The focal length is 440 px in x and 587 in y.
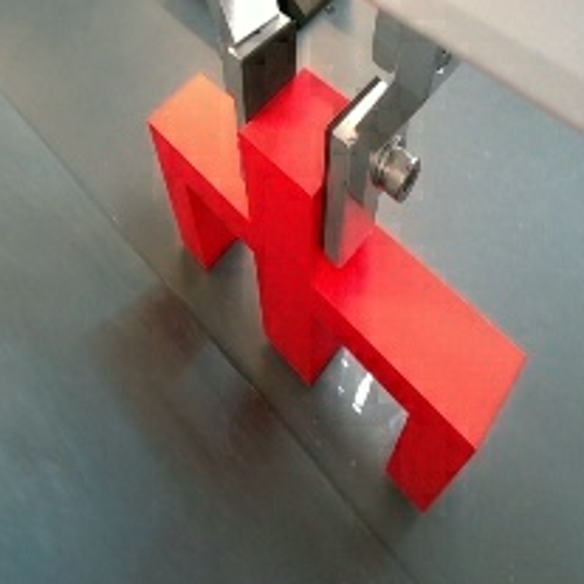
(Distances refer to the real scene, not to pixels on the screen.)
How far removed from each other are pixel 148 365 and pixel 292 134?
0.088 meters

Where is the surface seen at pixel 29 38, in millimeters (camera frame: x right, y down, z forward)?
(-191, -138, 311)

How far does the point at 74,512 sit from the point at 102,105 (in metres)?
0.228

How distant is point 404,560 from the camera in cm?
18.6

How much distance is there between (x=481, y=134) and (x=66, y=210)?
247mm

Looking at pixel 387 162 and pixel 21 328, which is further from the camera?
pixel 21 328

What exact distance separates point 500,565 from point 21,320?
0.203 metres

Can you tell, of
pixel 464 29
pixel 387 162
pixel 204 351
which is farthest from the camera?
pixel 204 351

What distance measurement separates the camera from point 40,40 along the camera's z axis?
1.016 ft

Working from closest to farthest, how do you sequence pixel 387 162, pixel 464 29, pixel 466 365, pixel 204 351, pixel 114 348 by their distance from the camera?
pixel 464 29, pixel 387 162, pixel 466 365, pixel 114 348, pixel 204 351

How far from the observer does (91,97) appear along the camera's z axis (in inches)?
11.34

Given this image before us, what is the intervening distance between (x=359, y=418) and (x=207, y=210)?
10.6cm

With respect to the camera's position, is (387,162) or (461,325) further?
(461,325)

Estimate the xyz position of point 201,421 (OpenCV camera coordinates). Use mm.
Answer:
(-35, 37, 167)

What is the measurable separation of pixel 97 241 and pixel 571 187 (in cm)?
27.0

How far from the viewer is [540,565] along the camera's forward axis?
7.35 inches

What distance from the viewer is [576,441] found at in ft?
0.680

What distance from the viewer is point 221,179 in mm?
179

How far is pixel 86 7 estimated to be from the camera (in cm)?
32.5

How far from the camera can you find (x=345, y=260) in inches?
5.90

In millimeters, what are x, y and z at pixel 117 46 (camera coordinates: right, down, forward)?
(-125, -131, 308)

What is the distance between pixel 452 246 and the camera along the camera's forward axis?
0.248 meters
